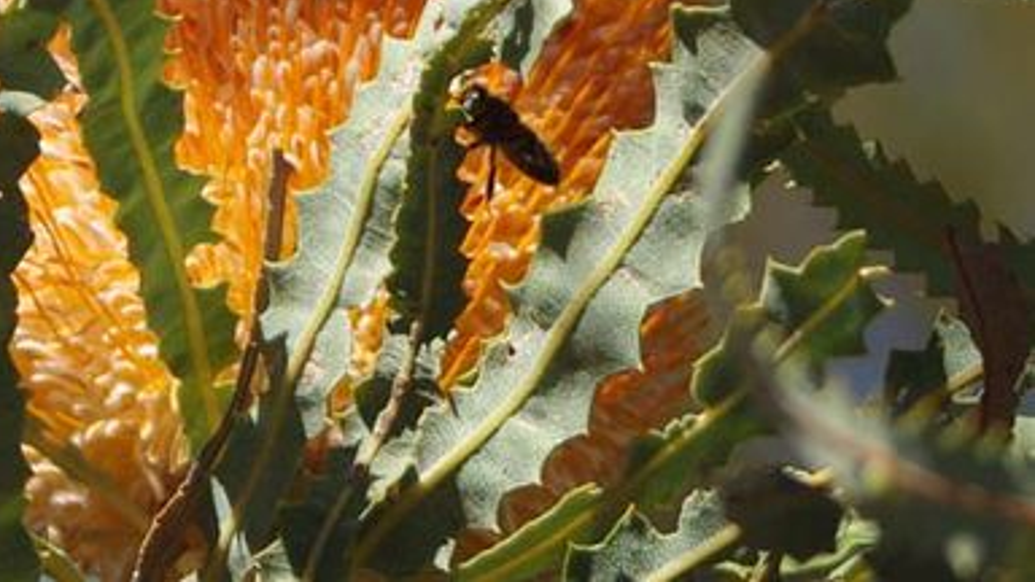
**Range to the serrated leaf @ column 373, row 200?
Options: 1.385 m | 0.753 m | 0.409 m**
0.409 m

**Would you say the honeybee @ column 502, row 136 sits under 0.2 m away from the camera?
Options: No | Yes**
No

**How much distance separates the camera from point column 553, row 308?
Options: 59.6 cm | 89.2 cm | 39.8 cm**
39.8 cm

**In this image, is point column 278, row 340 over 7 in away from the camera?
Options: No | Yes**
Yes

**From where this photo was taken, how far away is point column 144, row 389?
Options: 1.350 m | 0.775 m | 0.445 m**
0.445 m

